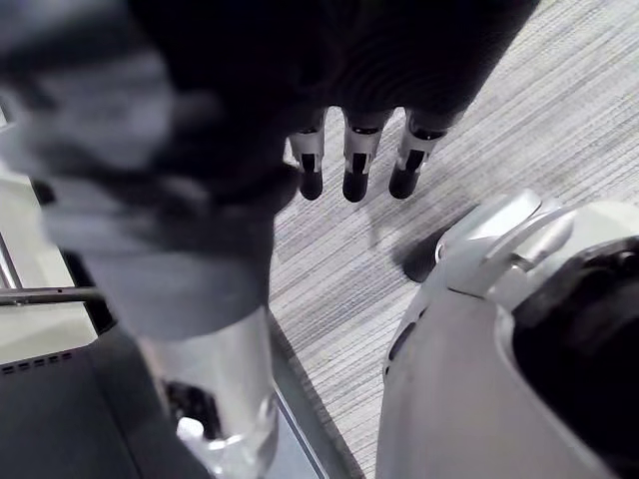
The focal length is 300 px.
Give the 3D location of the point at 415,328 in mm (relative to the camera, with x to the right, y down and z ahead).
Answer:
(61, 45, 176)

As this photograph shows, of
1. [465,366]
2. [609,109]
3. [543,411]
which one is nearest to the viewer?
[543,411]

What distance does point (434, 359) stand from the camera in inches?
5.35

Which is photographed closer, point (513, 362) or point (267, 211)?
point (267, 211)

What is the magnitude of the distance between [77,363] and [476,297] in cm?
64.4

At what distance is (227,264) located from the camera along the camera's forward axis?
2.45 inches

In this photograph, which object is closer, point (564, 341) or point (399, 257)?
point (564, 341)

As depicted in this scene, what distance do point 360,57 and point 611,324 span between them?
0.117 meters

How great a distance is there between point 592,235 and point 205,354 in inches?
6.27

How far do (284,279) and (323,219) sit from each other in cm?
15.2

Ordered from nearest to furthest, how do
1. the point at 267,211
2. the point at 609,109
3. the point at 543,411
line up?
the point at 267,211 < the point at 543,411 < the point at 609,109

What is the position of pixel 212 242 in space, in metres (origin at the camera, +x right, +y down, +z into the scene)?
(-0.019, -0.002, 0.059)

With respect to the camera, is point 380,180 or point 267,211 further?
point 380,180

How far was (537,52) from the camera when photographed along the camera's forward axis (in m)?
0.513

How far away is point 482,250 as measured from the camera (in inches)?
7.30

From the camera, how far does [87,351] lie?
0.559 metres

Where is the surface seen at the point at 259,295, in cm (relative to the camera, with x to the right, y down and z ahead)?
(-1.2, 1.0, 7.1)

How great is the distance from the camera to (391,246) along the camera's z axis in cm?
58.0

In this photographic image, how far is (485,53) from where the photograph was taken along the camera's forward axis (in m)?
0.065

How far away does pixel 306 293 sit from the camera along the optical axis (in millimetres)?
620

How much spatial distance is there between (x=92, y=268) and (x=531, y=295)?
0.493 ft

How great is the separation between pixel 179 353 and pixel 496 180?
23.72 inches

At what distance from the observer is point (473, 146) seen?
54.3cm
